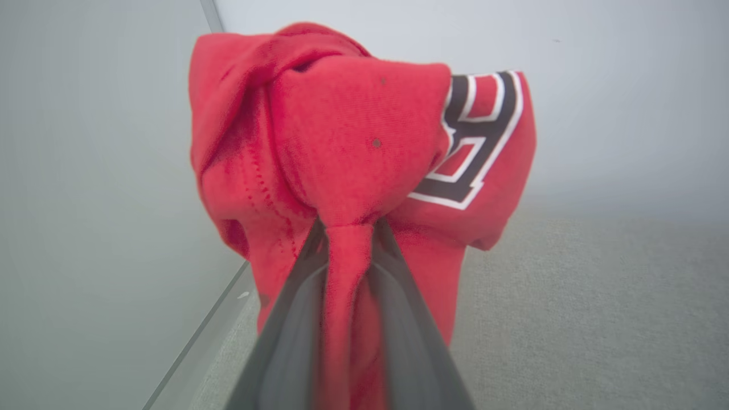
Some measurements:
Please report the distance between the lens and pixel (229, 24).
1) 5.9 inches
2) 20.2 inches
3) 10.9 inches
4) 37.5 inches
2)

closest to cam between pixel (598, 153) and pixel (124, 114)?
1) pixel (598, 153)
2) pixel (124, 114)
2)

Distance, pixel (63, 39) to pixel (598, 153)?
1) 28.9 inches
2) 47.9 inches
1)

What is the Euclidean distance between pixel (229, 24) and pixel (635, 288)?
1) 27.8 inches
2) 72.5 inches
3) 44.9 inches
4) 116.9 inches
1)

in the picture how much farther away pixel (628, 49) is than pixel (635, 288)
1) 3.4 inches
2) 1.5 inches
1)

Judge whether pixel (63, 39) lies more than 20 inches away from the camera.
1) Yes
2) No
2)

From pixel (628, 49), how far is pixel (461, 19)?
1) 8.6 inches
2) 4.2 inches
1)

